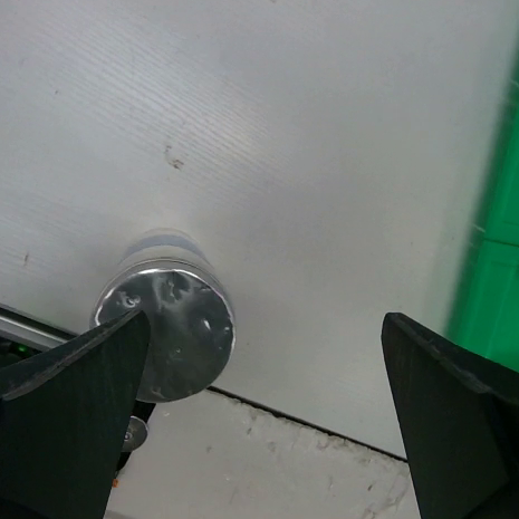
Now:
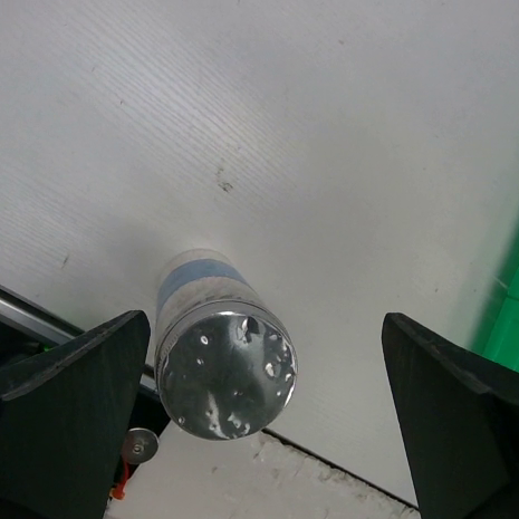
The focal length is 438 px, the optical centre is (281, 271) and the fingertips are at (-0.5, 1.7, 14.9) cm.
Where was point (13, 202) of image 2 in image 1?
out of view
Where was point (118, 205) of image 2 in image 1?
[70, 196]
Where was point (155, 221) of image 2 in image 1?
[110, 207]
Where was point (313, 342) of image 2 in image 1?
[290, 310]
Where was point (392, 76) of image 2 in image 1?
[332, 29]
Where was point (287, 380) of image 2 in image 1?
[226, 332]
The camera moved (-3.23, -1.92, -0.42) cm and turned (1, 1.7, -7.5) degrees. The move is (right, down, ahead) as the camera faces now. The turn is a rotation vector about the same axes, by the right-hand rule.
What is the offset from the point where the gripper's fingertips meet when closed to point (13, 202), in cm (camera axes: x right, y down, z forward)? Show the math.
In image 1: out of view, so can't triangulate
Estimated depth ~ 26.5 cm
Right of the camera ~ -16.4 cm
Down from the camera ~ -4.2 cm
From the fingertips = (right, down, depth) - fingertips = (-16.4, -4.2, 26.5) - (-0.5, 1.7, 14.9) = (-15.9, -5.9, 11.6) cm
Would closing now pinch that exact spot? no
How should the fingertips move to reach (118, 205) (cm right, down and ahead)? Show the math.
In image 1: (70, 196)
Lens distortion: small
Corrected for the turn = (70, 196) rotated by (-1, -1.7, 7.5) degrees = (66, 175)
Disparity in x = 66 - 118 = -52 px
Pixels from centre = 66 - 281 = -215 px
Depth = (focal length * move right - pixels from centre * move ahead) / disparity = (438 * (-3.23) - (-215) * (-0.42)) / (-52) = (-1414.74 - 90.3) / (-52) = -1505.04 / (-52) = 28.9 cm
Right of the camera = (x - centre x) * depth / focal length = (118 - 281) * 28.9 / 438 = -10.8 cm
Down from the camera = (y - centre y) * depth / focal length = (205 - 271) * 28.9 / 438 = -4.4 cm
From the fingertips = (right, down, depth) - fingertips = (-10.8, -4.4, 28.9) - (-0.5, 1.7, 14.9) = (-10.3, -6.1, 14.0) cm
Would closing now pinch that exact spot? no
